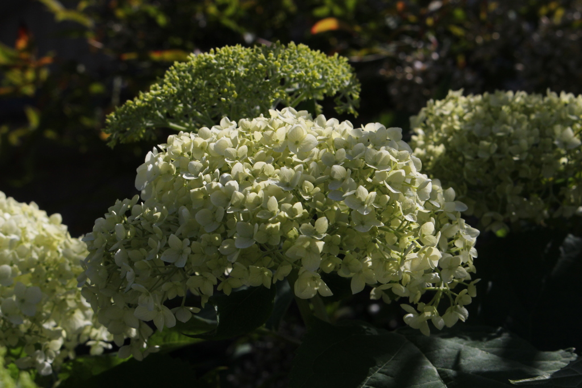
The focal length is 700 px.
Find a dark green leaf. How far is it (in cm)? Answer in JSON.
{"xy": [241, 312], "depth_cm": 38.0}
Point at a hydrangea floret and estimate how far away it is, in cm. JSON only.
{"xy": [279, 224], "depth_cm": 34.0}
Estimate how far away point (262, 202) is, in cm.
34.0
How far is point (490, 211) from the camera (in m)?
0.471
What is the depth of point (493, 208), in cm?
48.4
